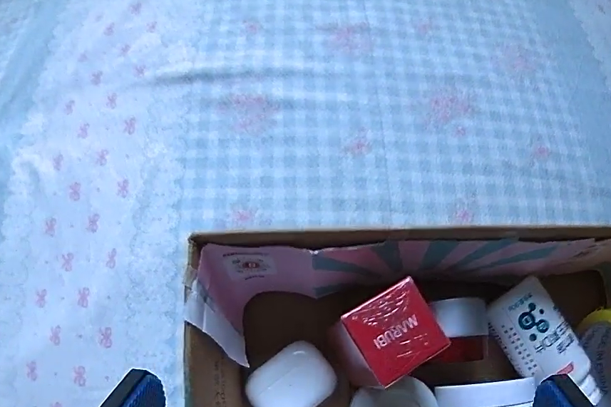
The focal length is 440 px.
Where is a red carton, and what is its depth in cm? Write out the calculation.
Location: (395, 331)
Opposite edges: (365, 301), (408, 374)
Size in the image = √((408 − 365)² + (374 − 301)²) = 85 px
True size ≈ 4.1 cm
Depth = focal length × true size ÷ size in the image = 440 × 4.1 ÷ 85 = 21.2 cm
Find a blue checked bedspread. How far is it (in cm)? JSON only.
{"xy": [351, 64], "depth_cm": 37.1}
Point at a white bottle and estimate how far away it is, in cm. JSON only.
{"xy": [535, 331], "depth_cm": 27.5}
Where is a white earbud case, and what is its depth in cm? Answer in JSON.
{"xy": [291, 394], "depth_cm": 27.4}
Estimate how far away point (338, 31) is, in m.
0.38
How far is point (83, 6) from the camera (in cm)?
37.3
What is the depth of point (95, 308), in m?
0.29
